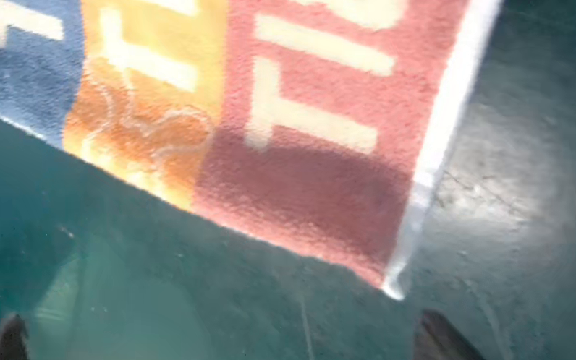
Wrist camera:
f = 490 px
Query: 0.066 m: is the spot at (x=428, y=333) farther than that from the camera?
Result: yep
Query: What's the z-distance of the spot at (x=229, y=352) from the camera? Roughly is fine. Answer in a sentence.
Result: The camera is separated from the spot at (x=229, y=352) by 0.26 m.
Query: Range to the spot at (x=205, y=302)? Roughly is fine. Answer in a sentence.
Result: Along the camera's viewing axis, the spot at (x=205, y=302) is 0.25 m out.
Query: checking depth order, the spot at (x=237, y=5) or the spot at (x=221, y=108) nearer the camera? Answer in a sentence.
Result: Measured from the camera, the closer of the spot at (x=237, y=5) and the spot at (x=221, y=108) is the spot at (x=237, y=5).
Query: Checking: how far is the spot at (x=517, y=237) from my camera right now? Roughly is fine. Answer in a sentence.
Result: The picture puts the spot at (x=517, y=237) at a depth of 0.17 m.
Query: Please report the distance between the lens and the spot at (x=198, y=163). Roughly is fine. Answer in a sentence.
Result: The camera sees the spot at (x=198, y=163) at a depth of 0.17 m.
